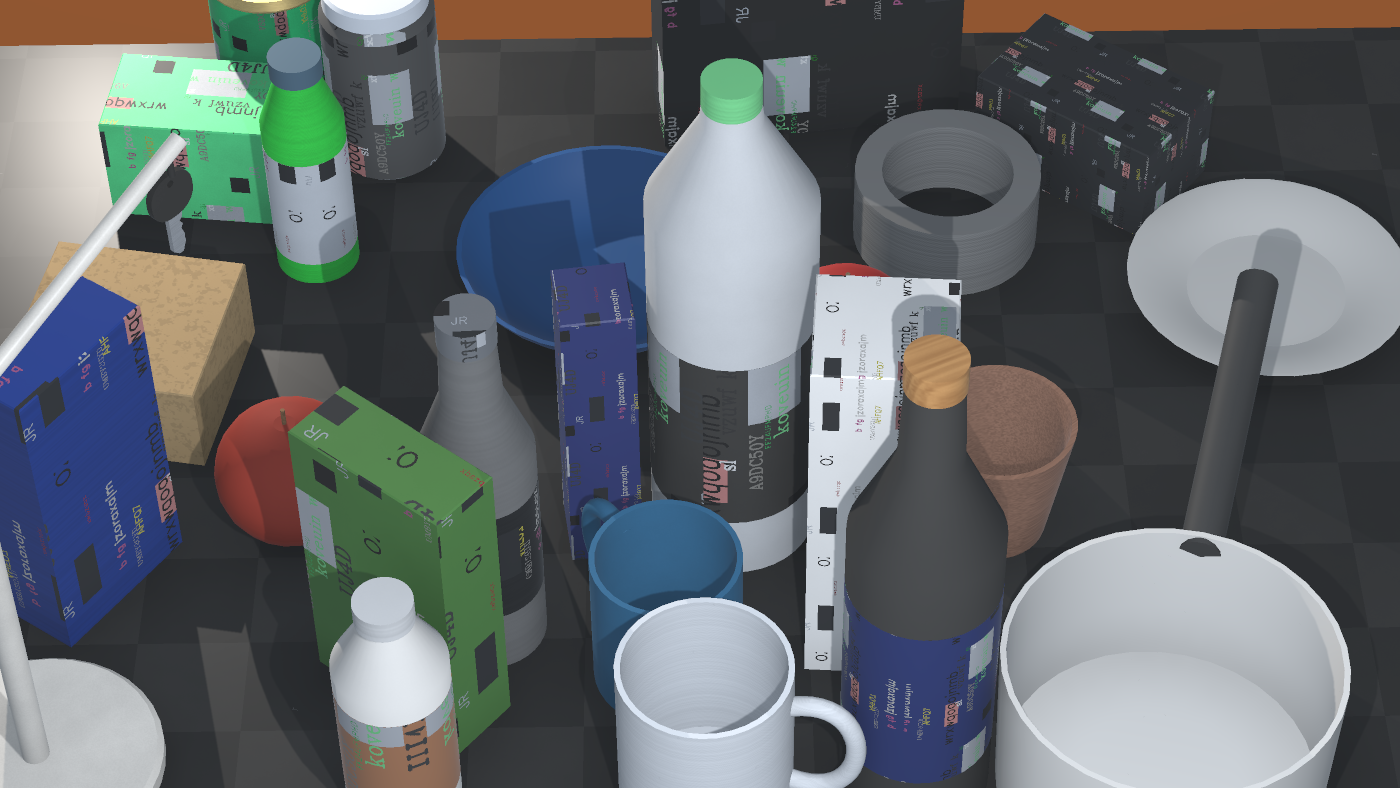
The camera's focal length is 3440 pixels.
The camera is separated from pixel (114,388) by 1.74 meters.
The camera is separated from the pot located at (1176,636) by 1.79 meters.
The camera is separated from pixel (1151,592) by 1.76 meters.
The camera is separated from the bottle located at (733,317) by 1.70 meters.
